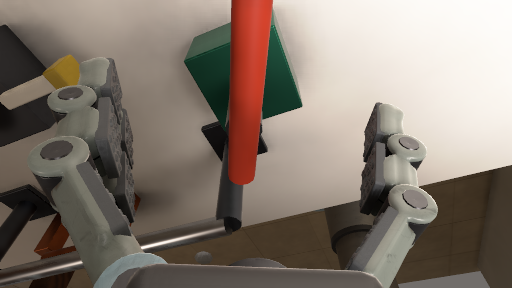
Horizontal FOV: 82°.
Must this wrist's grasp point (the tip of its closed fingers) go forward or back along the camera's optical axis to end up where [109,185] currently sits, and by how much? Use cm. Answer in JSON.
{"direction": "back", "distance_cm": 3.8}

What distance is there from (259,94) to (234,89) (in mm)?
13

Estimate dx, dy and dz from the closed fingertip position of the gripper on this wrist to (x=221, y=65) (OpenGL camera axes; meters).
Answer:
(-0.029, 0.056, -0.131)

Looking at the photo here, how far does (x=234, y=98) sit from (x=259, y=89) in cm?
1.4

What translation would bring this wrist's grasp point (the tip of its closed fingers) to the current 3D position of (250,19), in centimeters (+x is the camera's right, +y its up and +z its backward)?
(0.1, 3.5, 2.0)

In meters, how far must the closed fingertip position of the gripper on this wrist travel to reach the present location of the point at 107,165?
0.071

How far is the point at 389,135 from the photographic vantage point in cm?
12.3

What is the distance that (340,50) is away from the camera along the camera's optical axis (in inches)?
12.93

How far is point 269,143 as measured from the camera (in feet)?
1.366

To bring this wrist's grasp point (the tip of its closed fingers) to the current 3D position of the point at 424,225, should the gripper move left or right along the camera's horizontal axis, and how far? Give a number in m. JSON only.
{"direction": "right", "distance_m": 0.056}

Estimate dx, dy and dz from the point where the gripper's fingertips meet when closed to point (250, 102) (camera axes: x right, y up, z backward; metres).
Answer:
(0.000, 0.004, -0.007)

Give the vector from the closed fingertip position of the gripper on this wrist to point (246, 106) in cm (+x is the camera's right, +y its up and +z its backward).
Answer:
(-0.2, 0.2, -0.8)

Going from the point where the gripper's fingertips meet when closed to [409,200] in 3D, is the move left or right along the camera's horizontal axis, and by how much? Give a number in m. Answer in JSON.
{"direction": "right", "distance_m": 0.052}

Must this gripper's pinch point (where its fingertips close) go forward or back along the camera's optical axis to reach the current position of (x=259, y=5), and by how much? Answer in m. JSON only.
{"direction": "back", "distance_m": 0.023}

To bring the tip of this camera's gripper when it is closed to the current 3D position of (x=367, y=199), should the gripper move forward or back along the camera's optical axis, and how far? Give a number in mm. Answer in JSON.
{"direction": "back", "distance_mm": 37}

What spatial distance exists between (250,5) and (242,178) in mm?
103

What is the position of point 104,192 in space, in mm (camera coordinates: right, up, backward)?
(-37, -12, -73)

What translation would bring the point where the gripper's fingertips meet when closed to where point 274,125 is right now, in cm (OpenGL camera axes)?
(2.8, 0.8, -25.1)

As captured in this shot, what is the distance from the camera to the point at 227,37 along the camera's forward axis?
0.274m

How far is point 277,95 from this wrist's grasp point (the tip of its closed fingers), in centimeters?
15.7
